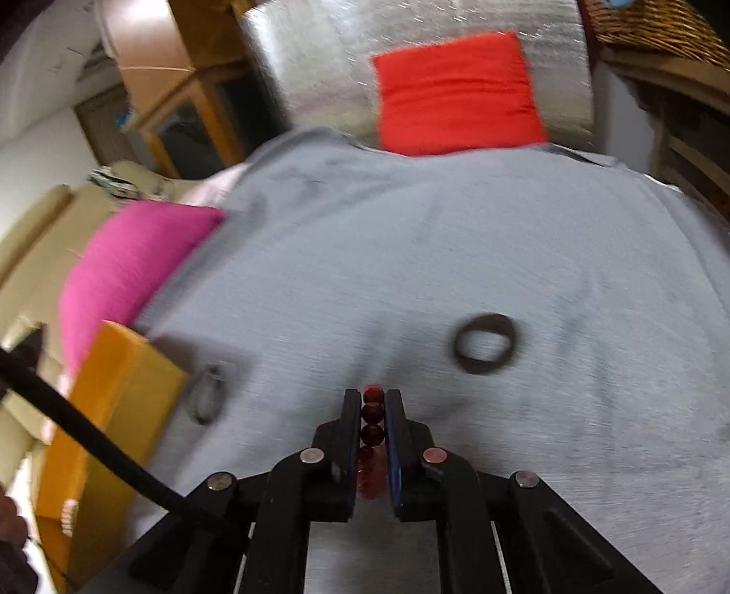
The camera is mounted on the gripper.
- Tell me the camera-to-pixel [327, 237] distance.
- 37.9 cm.
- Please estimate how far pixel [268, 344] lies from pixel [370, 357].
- 10.9 cm.
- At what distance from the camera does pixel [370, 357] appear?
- 21.4 cm.
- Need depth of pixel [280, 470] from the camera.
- 6.6 cm.
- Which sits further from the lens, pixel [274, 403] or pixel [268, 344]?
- Pixel [268, 344].
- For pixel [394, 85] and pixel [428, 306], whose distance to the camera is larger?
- Pixel [394, 85].
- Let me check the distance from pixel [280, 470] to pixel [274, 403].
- 16.1 cm.
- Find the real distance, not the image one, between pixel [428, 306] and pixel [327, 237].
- 19.4 cm.
